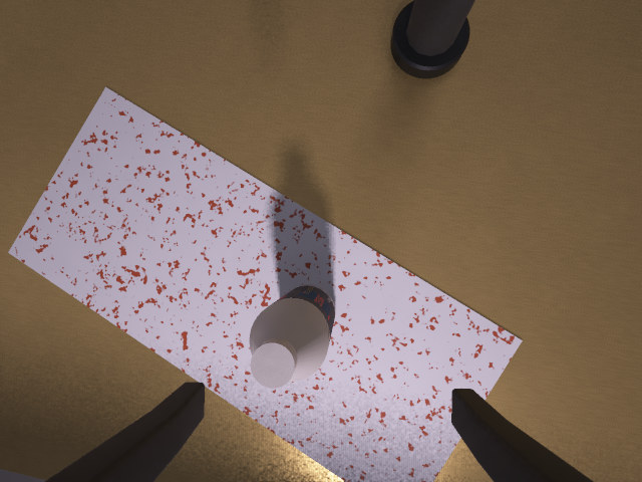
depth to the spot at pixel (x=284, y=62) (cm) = 44.7
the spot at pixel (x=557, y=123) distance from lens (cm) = 41.7
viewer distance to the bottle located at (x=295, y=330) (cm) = 26.4
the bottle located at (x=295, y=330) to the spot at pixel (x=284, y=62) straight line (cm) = 35.0
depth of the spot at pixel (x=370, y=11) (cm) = 43.9
